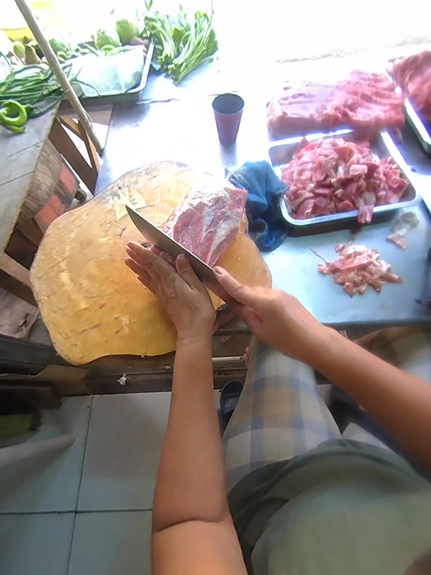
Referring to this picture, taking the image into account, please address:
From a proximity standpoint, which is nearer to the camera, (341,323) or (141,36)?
(341,323)

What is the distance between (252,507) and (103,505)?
2.967 ft

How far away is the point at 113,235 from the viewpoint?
1.549ft

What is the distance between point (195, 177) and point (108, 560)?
133.3 cm

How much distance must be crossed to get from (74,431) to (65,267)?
34.58 inches

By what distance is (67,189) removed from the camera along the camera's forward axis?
1484 mm

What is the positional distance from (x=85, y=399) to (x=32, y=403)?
20.0 cm

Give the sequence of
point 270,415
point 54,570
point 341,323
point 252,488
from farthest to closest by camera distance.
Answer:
point 54,570 → point 341,323 → point 270,415 → point 252,488

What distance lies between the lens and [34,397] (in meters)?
1.018

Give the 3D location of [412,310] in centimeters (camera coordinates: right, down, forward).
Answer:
(38.3, 4.4, 48.2)

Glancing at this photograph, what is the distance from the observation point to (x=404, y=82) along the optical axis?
70.7 centimetres

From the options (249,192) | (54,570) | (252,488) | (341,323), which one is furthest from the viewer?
(54,570)

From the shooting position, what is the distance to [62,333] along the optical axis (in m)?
0.391

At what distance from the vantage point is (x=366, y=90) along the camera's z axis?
2.217ft

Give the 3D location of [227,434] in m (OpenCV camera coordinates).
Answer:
(0.022, 0.271, 0.457)

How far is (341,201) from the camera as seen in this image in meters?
0.541

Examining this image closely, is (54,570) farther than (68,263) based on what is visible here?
Yes

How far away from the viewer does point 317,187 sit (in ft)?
1.786

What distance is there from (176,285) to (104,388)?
37.68 inches

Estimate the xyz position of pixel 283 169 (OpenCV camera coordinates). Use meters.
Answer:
(0.173, -0.303, 0.637)

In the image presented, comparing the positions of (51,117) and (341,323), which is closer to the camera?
(341,323)

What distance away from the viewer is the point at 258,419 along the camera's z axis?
430 mm

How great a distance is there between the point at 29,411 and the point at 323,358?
47.56 inches
